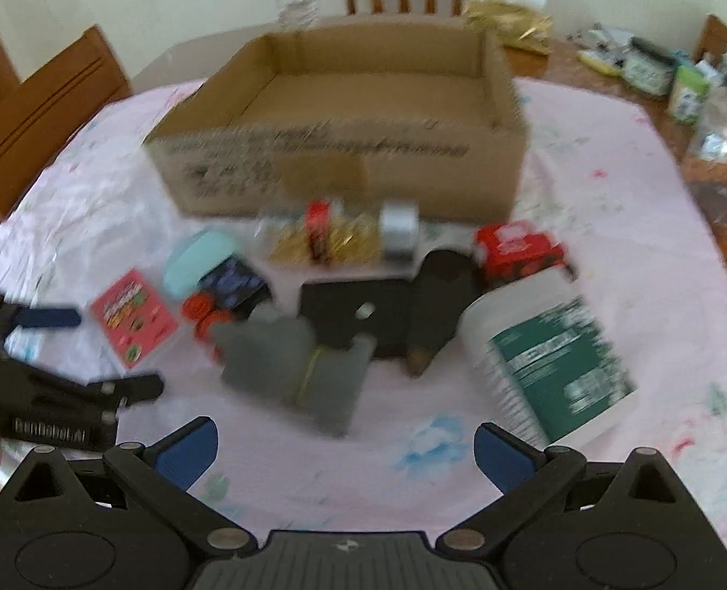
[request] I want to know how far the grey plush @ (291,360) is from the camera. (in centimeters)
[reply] approximately 16.9 cm
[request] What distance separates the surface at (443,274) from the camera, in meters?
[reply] approximately 0.222 m
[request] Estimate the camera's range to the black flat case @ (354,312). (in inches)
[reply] approximately 8.7 in
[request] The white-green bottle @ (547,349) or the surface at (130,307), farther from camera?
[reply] the surface at (130,307)
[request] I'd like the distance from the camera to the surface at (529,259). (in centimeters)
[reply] approximately 21.2 cm
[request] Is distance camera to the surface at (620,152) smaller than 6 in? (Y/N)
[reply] N
